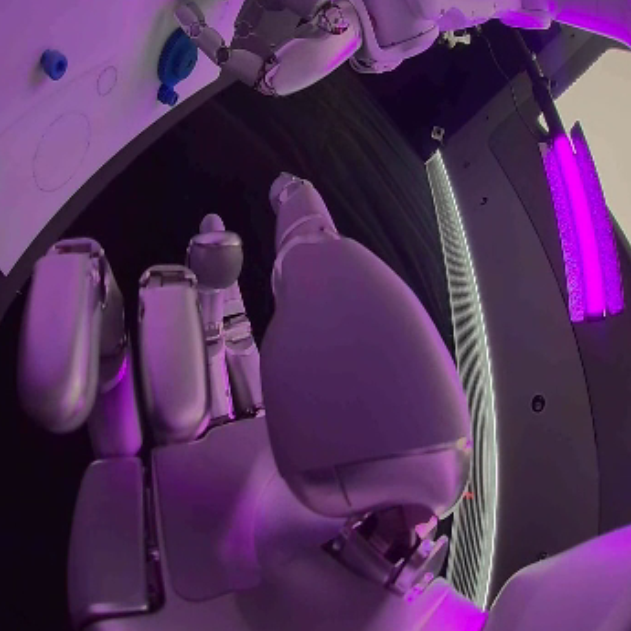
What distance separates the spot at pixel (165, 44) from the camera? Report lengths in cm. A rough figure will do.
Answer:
15 centimetres
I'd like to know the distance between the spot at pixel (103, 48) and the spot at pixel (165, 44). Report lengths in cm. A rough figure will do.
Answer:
8 centimetres
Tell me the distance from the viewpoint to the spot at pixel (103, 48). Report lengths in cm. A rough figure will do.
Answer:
9 centimetres
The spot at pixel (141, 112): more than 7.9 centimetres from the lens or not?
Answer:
yes
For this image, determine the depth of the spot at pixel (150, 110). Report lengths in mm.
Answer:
200 millimetres
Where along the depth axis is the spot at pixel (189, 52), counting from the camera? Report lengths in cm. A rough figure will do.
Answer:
17 centimetres
